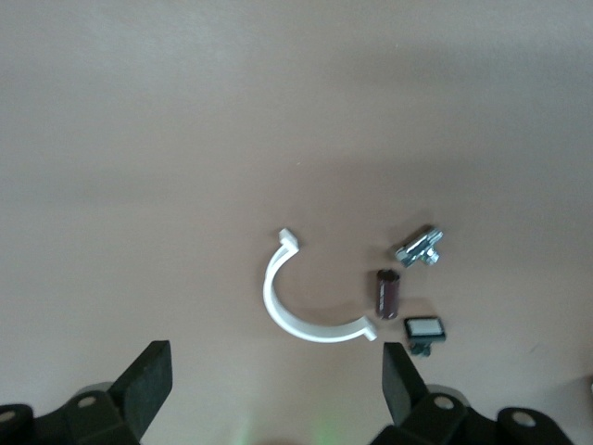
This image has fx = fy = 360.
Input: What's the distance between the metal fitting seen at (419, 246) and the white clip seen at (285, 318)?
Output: The distance is about 200mm.
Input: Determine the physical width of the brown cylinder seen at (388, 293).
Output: It measures about 29mm.
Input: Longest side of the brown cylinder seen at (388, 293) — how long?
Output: 66mm, roughly.
